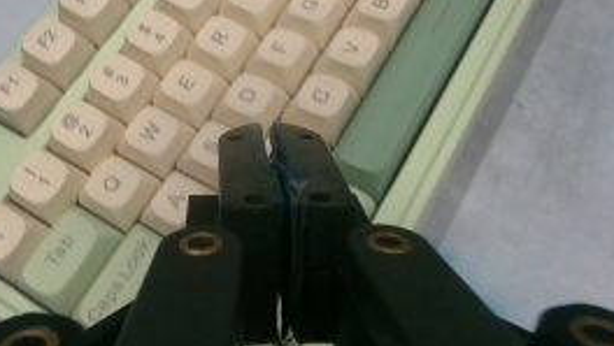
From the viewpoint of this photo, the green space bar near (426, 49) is 0.155 m away.
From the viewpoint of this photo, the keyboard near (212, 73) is 0.153 m away.
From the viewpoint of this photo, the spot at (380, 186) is 0.141 m away.
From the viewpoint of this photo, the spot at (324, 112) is 0.145 m away.
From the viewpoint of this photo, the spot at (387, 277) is 0.072 m away.
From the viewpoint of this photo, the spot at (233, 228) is 0.083 m away.
